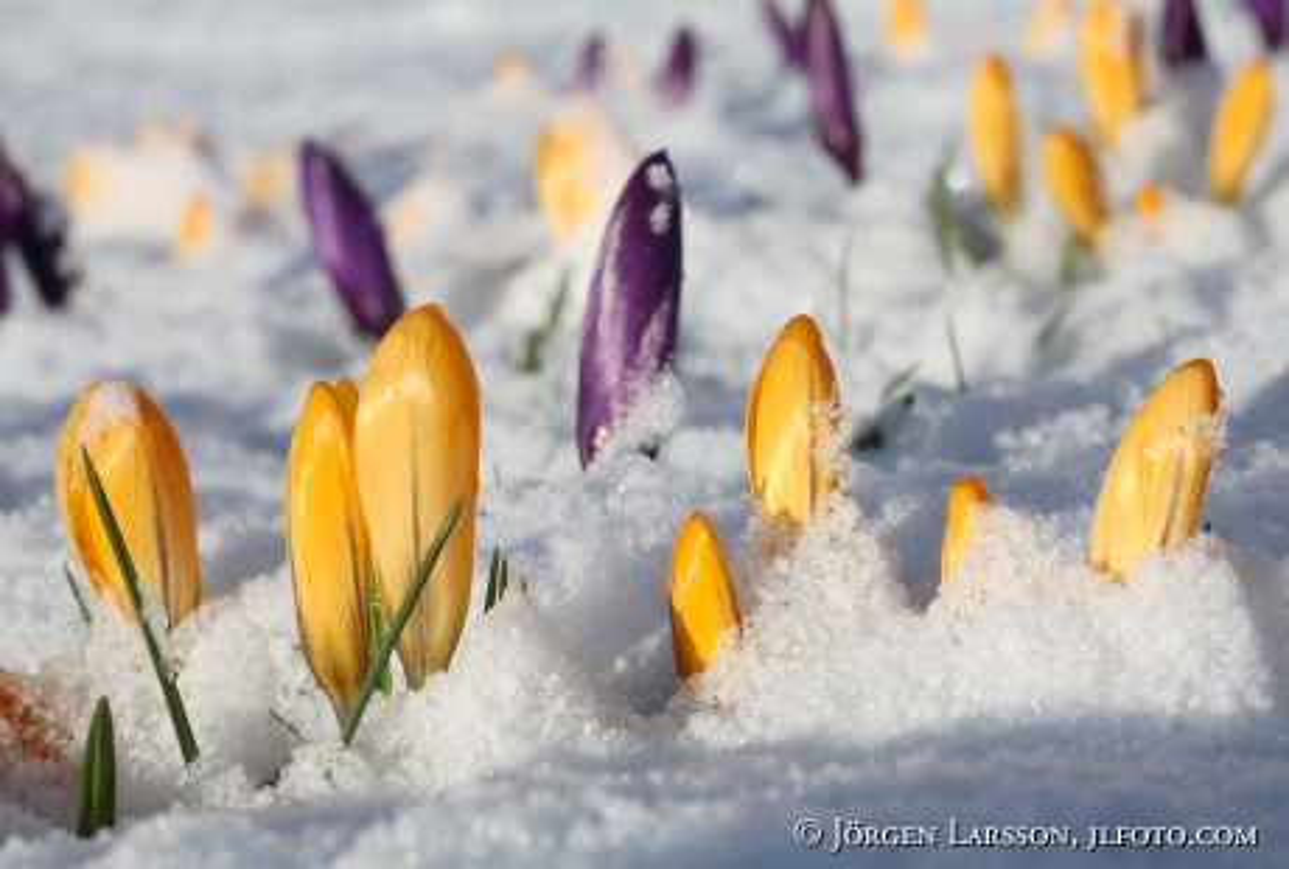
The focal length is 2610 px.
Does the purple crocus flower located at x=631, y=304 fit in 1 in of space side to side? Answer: Yes
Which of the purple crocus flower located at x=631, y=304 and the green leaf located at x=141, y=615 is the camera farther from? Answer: purple crocus flower
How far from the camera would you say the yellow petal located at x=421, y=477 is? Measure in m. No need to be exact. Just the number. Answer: 0.28
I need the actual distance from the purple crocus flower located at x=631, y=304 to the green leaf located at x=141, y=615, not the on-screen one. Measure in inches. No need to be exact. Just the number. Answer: 3
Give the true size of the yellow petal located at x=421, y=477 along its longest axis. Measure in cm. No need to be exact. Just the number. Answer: 4
